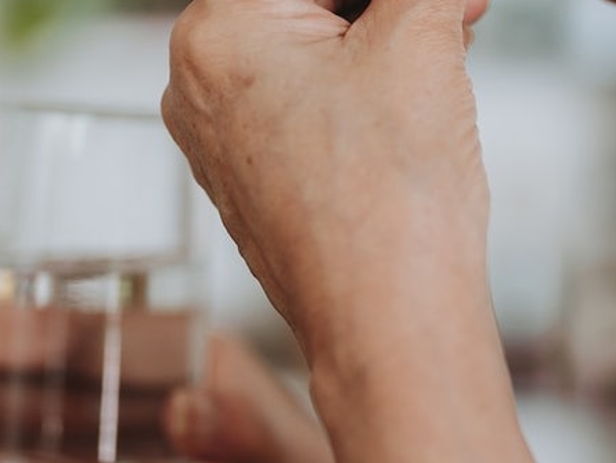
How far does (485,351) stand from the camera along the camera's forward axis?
565 millimetres

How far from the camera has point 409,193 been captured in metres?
0.58

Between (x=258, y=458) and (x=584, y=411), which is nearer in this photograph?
(x=258, y=458)

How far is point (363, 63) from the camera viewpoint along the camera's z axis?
0.61m

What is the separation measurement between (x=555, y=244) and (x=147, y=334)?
1.63 meters

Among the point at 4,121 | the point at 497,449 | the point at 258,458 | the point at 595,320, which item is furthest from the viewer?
the point at 595,320

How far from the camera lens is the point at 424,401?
0.56 meters

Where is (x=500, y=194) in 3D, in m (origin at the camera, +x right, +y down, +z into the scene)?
(0.32, -0.06, 2.51)

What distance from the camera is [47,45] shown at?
8.07 ft

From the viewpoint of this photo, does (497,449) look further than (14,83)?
No

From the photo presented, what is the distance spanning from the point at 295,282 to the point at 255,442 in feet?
1.65

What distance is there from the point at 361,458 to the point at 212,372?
526 mm

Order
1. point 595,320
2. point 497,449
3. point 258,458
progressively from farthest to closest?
point 595,320, point 258,458, point 497,449

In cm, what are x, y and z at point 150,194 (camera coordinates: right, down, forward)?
(-9, -2, 89)

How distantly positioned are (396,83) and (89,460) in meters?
0.36

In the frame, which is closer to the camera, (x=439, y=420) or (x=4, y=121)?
(x=439, y=420)

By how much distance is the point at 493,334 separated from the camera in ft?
1.88

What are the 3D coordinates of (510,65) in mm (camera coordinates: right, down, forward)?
(318, -260, 2386)

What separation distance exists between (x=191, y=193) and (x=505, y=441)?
392 mm

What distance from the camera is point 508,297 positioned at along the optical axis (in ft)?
7.93

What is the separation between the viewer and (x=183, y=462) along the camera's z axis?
0.91 meters

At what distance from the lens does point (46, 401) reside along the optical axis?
2.82ft

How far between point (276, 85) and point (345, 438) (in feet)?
0.49
